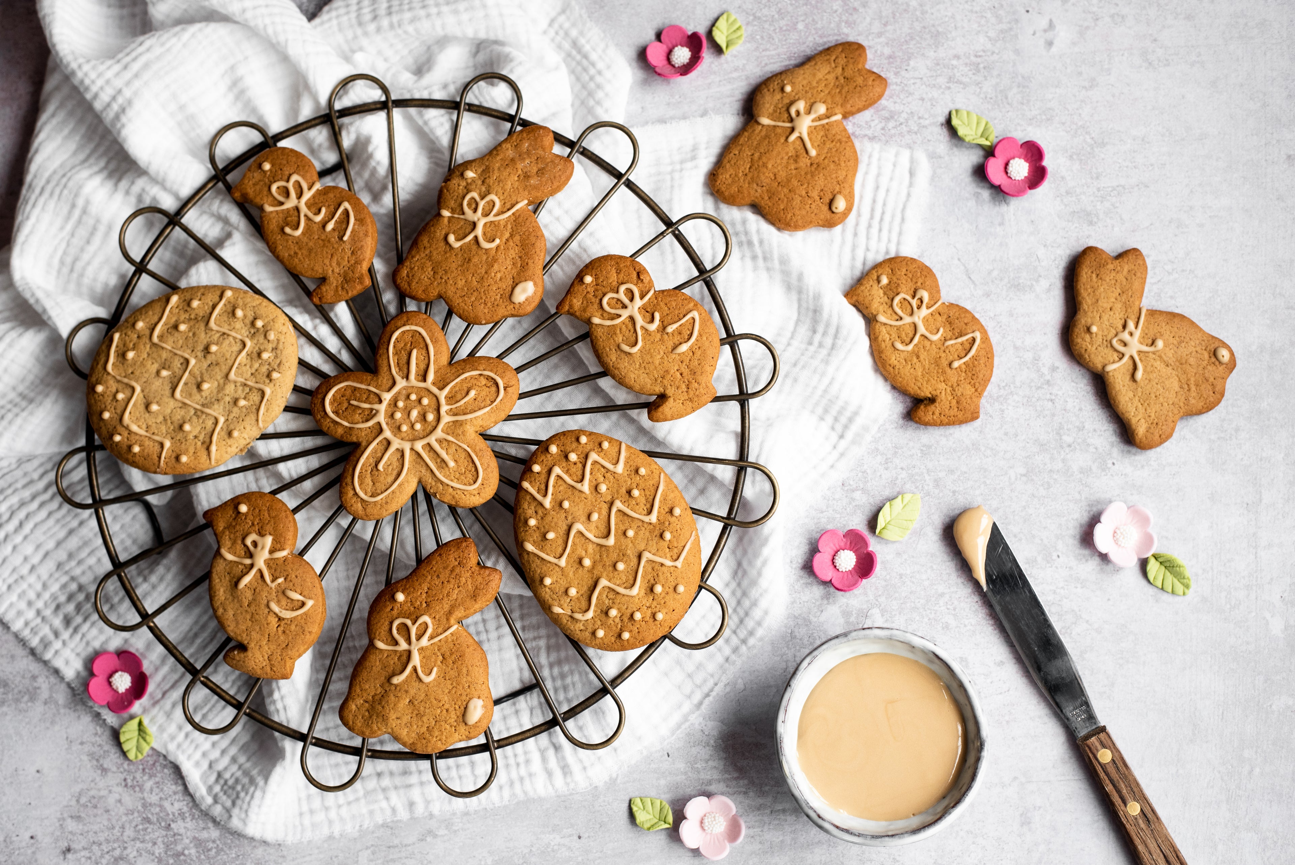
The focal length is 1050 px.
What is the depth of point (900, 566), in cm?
50.4
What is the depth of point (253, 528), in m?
0.42
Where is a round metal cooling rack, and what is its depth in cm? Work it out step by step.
Position in the image: (413, 503)
Endpoints: (185, 716), (636, 140)
Size in pixels = √((636 - 185)² + (716 - 140)²) = 732 px
Actual size ≈ 31.1 cm
Distance from the camera = focal length · actual size / size in pixels = 1050 · 31.1 / 732 = 44.6 cm
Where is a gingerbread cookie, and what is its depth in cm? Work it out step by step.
Position in the image: (606, 541)
Endpoints: (557, 435), (650, 640)
Size in pixels = √((650 - 557)² + (640 - 435)²) = 225 px
Actual size ≈ 9.3 cm
Distance from the camera = focal length · actual size / size in pixels = 1050 · 9.3 / 225 = 43.4 cm
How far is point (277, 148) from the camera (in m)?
0.44
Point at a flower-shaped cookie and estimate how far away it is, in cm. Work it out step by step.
Position in the image: (417, 422)
Endpoints: (345, 505), (469, 359)
Size in pixels = √((469 - 345)² + (505 - 359)²) = 192 px
Actual size ≈ 7.6 cm
Distance from the camera = focal length · actual size / size in pixels = 1050 · 7.6 / 192 = 41.6 cm
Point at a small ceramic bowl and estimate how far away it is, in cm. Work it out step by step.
Position in the image: (793, 724)
Endpoints: (860, 628), (899, 843)
Size in pixels = √((899 - 860)² + (843 - 628)²) = 219 px
Actual size ≈ 9.4 cm
Distance from the camera = focal length · actual size / size in pixels = 1050 · 9.4 / 219 = 45.1 cm
